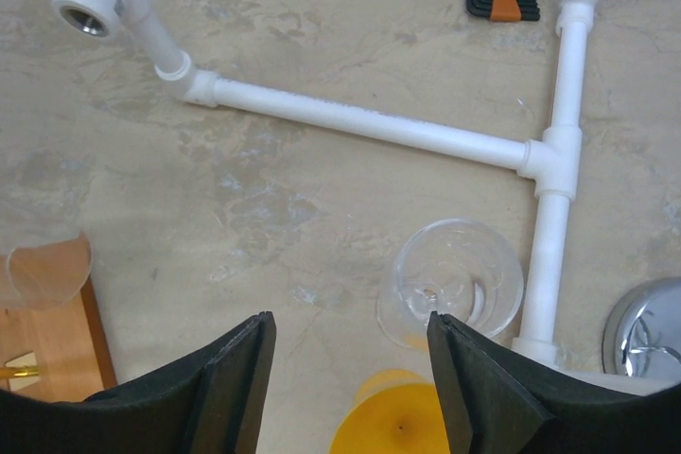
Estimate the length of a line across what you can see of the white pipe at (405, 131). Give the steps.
Physical size ≈ 29.8 cm
Opposite edges: (213, 90), (524, 157)
Size in the image = sqrt((524 - 213)^2 + (157 - 90)^2) = 318 px
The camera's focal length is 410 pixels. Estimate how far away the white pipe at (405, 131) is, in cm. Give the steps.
Distance from the camera = focal length * physical size / size in the image = 410 * 29.8 / 318 = 38.4 cm
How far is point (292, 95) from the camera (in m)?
0.39
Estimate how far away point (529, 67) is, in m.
0.42
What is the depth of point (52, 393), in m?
0.33
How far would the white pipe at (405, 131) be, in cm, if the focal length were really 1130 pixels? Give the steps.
Distance from the camera = focal length * physical size / size in the image = 1130 * 29.8 / 318 = 105.9 cm
